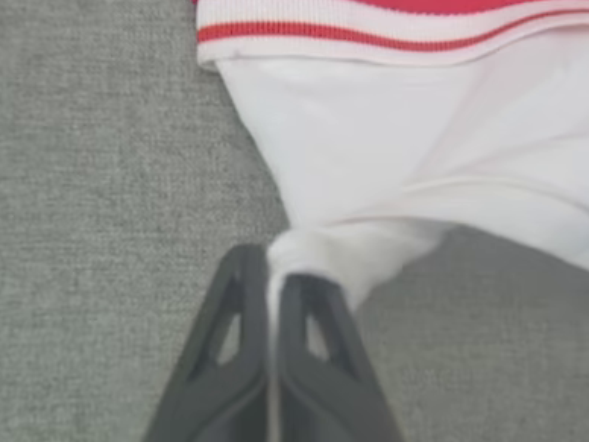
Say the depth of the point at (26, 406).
14.7 cm
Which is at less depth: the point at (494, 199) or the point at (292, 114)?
The point at (494, 199)
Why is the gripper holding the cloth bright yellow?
It isn't yellow; it's dark grey or black.
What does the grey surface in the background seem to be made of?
It seems to be made of woven fabric.
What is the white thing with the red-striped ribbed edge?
A piece of clothing
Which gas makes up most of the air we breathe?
Nitrogen
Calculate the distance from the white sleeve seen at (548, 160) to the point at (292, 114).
5.6 cm
